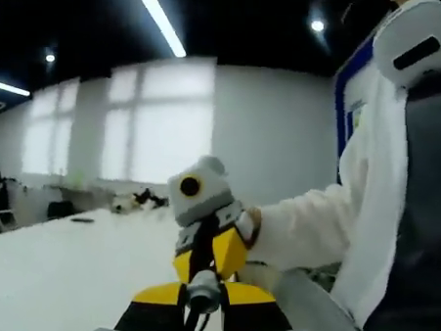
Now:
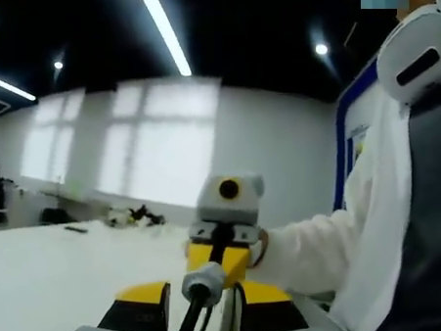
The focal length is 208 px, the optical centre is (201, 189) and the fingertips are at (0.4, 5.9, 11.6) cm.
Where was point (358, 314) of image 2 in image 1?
[356, 296]
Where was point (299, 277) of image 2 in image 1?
[298, 254]
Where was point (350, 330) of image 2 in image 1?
[349, 309]
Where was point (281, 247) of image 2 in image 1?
[275, 224]
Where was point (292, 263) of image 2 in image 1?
[289, 241]
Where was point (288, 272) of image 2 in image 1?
[286, 249]
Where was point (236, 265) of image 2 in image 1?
[227, 251]
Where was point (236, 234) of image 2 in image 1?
[220, 219]
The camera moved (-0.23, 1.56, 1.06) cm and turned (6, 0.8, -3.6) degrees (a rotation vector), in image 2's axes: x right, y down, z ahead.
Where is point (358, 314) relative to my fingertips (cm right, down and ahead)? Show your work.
Same point in image 1: (356, 296)
Lens distortion: too large to triangulate
Depth by eye: about 15.6 cm
Right of the camera: about 18.5 cm
Down from the camera: about 14.7 cm
From the fingertips = (right, down, depth) - fingertips = (18.5, 14.7, 15.6) - (0.4, 5.9, 11.6) = (18.1, 8.8, 4.0) cm
Is that point where the fingertips would close? no
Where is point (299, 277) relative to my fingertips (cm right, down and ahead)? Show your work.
Same point in image 1: (298, 254)
Lens distortion: too large to triangulate
Depth by eye: about 30.3 cm
Right of the camera: about 16.9 cm
Down from the camera: about 15.0 cm
From the fingertips = (right, down, depth) - fingertips = (16.9, 15.0, 30.3) - (0.4, 5.9, 11.6) = (16.5, 9.1, 18.7) cm
Is that point where the fingertips would close? no
